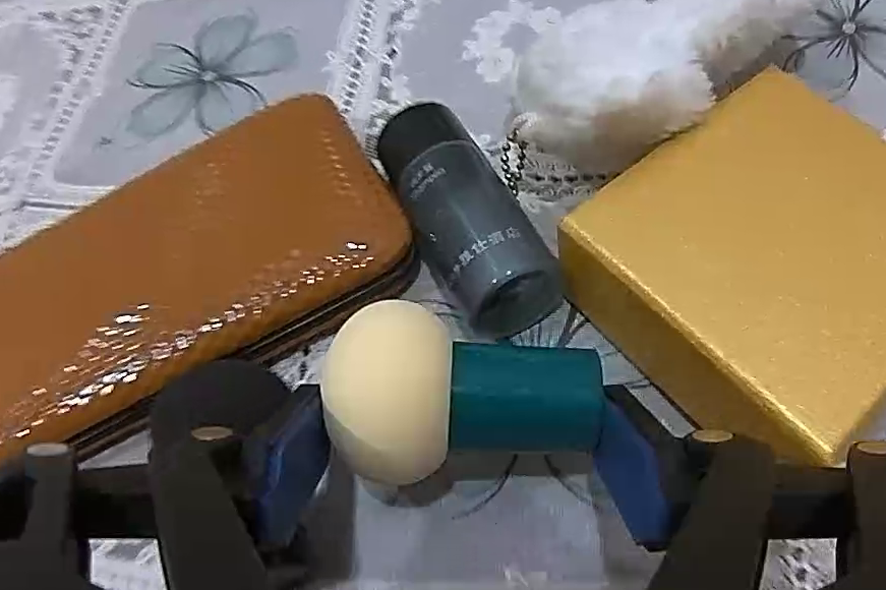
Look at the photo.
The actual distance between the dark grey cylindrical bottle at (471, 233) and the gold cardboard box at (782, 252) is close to 3.0 inches.
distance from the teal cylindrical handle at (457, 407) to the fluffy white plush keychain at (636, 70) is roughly 3.8 inches
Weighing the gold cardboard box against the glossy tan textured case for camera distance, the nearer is the gold cardboard box.
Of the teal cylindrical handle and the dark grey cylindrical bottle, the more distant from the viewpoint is the dark grey cylindrical bottle.
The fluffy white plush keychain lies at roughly 7.1 inches from the camera.
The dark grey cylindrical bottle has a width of 1.1 inches.
